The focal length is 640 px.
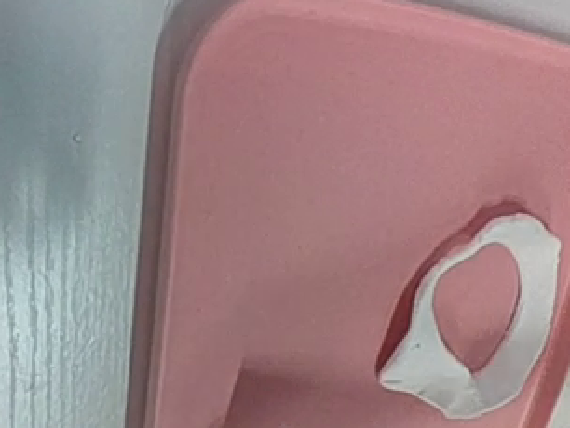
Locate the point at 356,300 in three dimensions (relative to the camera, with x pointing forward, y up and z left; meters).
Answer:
(0.216, -0.029, -0.025)

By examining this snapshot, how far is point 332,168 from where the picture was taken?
194 mm

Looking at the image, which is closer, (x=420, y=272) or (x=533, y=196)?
(x=420, y=272)

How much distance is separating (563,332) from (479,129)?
131 mm

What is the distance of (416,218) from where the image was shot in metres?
0.220

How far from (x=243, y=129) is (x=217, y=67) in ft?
0.062

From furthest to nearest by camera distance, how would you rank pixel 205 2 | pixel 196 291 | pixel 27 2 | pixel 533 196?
pixel 533 196 → pixel 196 291 → pixel 205 2 → pixel 27 2

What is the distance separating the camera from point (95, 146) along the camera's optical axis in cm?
15.5

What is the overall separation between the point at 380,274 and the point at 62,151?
0.118 meters

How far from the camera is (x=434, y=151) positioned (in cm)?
21.7

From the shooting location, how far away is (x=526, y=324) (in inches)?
10.87

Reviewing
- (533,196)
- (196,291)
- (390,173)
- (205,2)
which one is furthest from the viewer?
(533,196)

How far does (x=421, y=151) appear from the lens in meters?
0.213

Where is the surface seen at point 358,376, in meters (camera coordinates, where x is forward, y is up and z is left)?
(0.229, -0.059, -0.028)

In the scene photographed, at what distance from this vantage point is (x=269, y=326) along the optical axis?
19.9 centimetres

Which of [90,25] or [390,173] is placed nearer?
[90,25]

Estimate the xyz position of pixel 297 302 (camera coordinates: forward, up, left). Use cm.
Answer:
(20.2, -2.8, -0.4)

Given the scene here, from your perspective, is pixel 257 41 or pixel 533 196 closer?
pixel 257 41

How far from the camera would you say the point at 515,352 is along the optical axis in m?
0.276

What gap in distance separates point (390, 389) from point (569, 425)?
0.187 meters

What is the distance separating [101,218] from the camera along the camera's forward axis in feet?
0.528

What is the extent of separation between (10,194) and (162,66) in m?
0.051

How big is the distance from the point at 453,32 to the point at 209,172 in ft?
0.329
